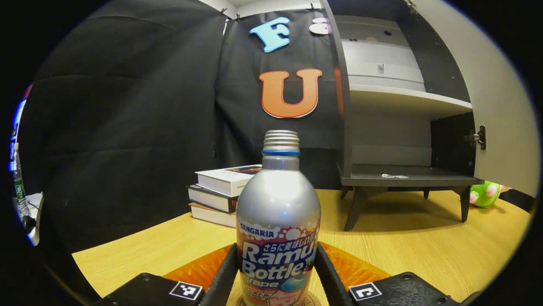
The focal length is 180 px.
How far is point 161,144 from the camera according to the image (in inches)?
26.29

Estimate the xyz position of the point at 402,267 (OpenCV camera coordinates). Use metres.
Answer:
(0.197, 0.191, 0.159)

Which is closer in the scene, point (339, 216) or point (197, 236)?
point (197, 236)

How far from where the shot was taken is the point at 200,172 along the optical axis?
1.471 feet

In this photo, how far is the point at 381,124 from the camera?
18.87 inches

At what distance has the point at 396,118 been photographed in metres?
0.458

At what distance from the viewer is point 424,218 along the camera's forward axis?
30.2 centimetres

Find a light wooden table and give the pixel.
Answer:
[428,244]

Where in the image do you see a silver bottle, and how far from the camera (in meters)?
(278, 216), 0.087 meters

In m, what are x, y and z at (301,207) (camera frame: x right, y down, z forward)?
(0.016, 0.033, 0.092)

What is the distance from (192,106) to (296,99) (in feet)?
1.564

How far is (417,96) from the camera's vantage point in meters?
0.241

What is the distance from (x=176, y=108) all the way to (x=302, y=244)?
0.820m

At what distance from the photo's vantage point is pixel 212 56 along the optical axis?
31.97 inches

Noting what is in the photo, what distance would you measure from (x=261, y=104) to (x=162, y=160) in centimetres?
52.7

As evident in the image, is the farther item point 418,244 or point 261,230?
point 418,244

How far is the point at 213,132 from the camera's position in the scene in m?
0.831

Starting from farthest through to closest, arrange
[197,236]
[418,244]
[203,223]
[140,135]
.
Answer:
[140,135] > [203,223] > [197,236] > [418,244]

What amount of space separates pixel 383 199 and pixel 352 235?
0.280 metres
